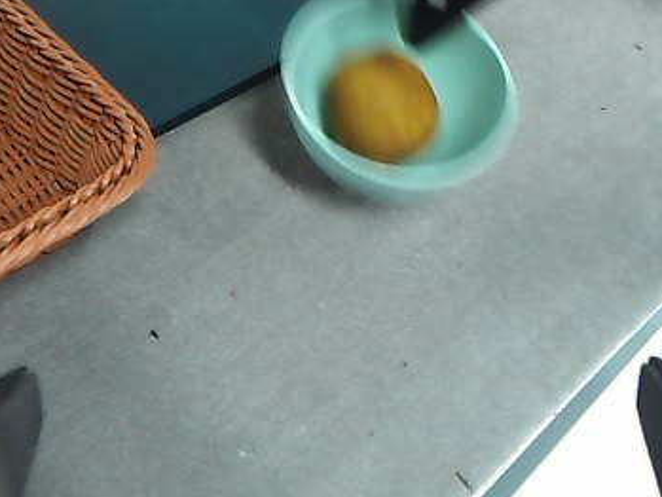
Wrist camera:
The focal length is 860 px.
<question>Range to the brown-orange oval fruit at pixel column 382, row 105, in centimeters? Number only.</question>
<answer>45.2</answer>
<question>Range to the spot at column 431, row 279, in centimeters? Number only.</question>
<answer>45.8</answer>
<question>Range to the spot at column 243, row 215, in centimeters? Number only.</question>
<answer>46.1</answer>
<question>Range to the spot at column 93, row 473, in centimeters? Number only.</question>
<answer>37.7</answer>
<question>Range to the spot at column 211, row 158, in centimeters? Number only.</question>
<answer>47.8</answer>
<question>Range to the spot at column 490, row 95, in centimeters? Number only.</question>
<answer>46.8</answer>
